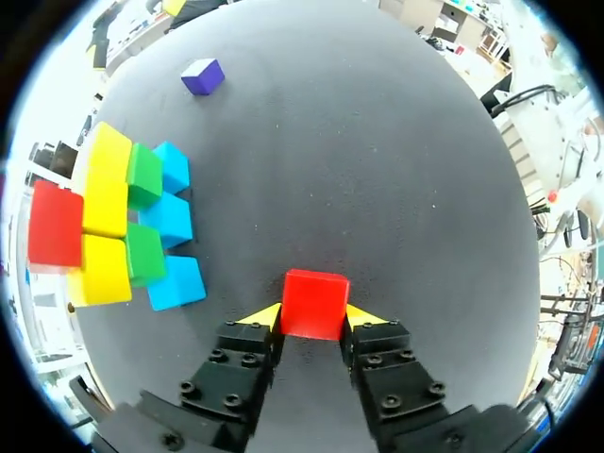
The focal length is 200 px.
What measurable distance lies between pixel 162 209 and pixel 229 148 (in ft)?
0.230

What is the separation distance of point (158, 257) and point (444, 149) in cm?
22.2

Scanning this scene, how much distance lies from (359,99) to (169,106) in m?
0.210

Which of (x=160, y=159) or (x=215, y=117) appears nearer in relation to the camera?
(x=160, y=159)

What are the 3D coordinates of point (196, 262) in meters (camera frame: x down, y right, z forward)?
(0.023, -0.081, 0.123)

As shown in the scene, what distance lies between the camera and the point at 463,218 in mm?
121

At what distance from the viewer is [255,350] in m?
0.064

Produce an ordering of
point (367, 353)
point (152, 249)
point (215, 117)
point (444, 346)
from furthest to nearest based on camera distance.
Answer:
point (215, 117) → point (444, 346) → point (152, 249) → point (367, 353)

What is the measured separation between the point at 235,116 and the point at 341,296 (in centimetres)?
16.1

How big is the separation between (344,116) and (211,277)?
157 mm

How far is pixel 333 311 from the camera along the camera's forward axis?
88mm

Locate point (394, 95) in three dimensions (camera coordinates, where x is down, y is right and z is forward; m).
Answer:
(-0.124, 0.076, 0.140)

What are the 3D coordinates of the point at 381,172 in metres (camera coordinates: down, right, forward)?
(-0.041, 0.049, 0.129)

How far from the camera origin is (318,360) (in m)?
0.113

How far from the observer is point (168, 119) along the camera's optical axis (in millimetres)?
149

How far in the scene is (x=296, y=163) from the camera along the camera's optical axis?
0.132 metres

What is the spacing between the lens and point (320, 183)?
13.0 centimetres

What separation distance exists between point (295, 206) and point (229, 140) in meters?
0.080

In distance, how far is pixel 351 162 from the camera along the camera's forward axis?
131mm

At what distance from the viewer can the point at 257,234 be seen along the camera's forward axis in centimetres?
12.7

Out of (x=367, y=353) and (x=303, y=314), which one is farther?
(x=303, y=314)

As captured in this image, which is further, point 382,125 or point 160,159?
point 382,125

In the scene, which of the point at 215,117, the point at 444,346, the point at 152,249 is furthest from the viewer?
the point at 215,117
